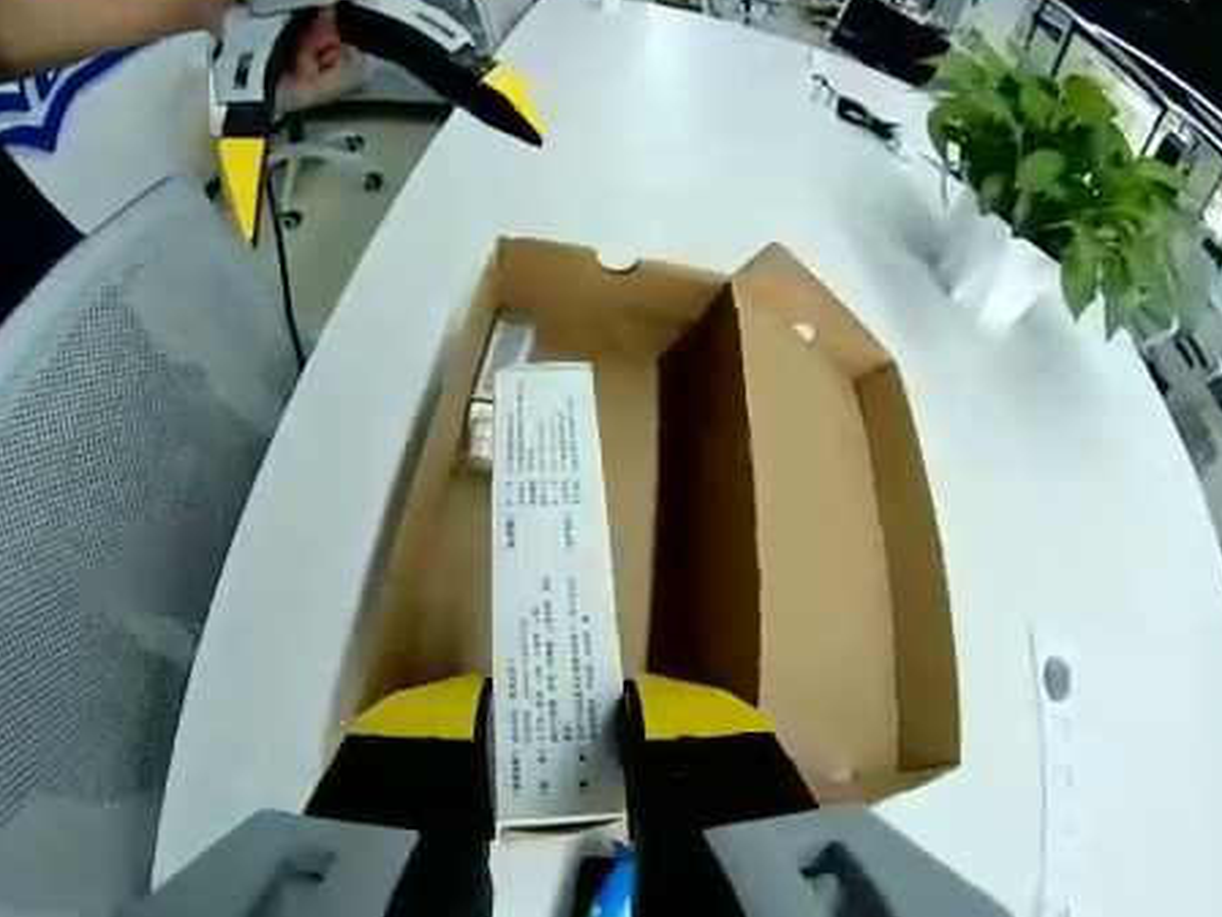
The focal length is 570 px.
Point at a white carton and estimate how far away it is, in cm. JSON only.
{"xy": [553, 616], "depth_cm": 12.1}
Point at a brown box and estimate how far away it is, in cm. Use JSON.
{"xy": [779, 567], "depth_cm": 24.6}
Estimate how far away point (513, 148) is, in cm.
60.5
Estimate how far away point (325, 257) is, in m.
1.606
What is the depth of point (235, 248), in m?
0.334
